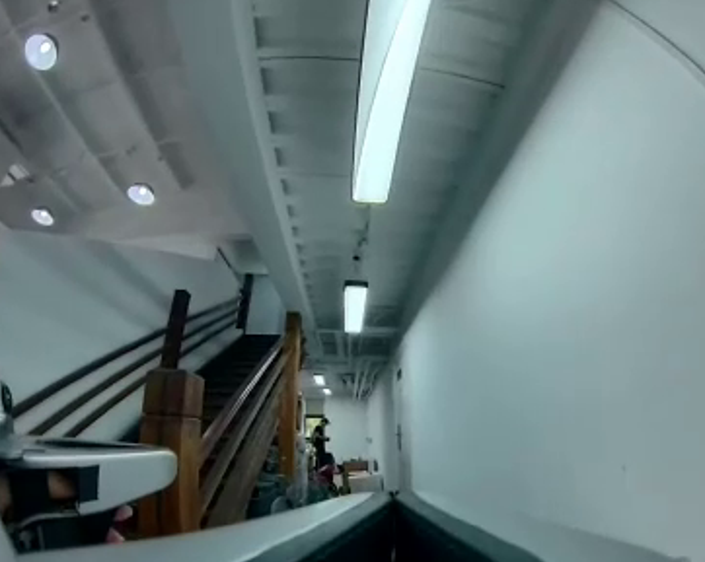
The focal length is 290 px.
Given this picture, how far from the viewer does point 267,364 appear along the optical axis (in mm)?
2056

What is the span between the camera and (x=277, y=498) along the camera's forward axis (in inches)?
72.88

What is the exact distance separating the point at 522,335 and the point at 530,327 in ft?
0.189

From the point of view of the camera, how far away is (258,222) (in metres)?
1.963

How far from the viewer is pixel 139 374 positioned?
2.557 m

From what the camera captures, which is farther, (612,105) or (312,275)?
(312,275)

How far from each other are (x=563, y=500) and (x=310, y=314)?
3.087 meters

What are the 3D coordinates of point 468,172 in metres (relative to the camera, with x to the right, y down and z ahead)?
(0.689, -0.692, 1.720)

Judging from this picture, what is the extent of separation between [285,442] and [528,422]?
7.820 ft

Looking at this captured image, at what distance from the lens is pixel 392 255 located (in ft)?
8.820

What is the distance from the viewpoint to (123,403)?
7.395 feet

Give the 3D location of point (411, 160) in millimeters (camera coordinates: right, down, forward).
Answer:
(346, -747, 1767)

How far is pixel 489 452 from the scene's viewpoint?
109.6 centimetres

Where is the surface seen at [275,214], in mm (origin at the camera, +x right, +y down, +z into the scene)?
(-490, -427, 1902)

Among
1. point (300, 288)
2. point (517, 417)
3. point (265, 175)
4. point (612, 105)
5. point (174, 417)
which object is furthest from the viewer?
point (300, 288)

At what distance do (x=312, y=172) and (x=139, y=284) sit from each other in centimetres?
220.0

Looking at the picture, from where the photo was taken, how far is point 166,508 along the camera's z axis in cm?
69.3

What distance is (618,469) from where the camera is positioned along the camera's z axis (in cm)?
43.4

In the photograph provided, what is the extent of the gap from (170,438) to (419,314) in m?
2.363

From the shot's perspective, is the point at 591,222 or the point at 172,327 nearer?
the point at 591,222

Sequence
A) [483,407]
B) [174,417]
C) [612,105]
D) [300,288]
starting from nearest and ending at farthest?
[612,105] → [174,417] → [483,407] → [300,288]

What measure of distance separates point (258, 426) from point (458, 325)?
1.613 meters

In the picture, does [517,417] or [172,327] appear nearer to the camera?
[517,417]
